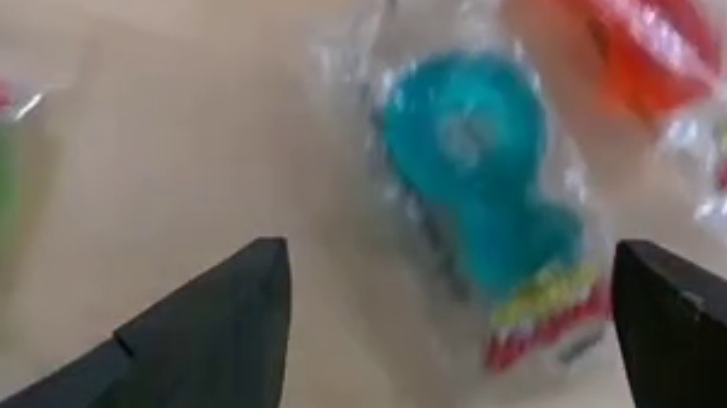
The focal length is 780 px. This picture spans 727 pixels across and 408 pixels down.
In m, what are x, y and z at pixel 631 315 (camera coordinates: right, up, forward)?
(0.034, -0.014, 0.100)

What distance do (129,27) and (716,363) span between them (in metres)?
0.100

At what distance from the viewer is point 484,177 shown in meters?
0.124

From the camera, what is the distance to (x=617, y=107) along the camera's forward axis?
5.44 inches

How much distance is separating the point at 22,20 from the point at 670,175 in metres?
0.114

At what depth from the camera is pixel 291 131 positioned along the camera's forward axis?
132 millimetres

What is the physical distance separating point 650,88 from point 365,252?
56 millimetres

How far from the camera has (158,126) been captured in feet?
0.426

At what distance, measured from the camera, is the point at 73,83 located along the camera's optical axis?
12.8 cm

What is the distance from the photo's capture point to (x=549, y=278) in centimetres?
12.6

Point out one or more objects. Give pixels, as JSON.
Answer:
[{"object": "blue ring candy", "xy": [479, 189]}]

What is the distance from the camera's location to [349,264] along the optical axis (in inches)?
5.31

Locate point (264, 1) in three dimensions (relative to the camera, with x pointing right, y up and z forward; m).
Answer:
(-0.017, 0.034, 0.130)

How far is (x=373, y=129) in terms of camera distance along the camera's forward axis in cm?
13.3
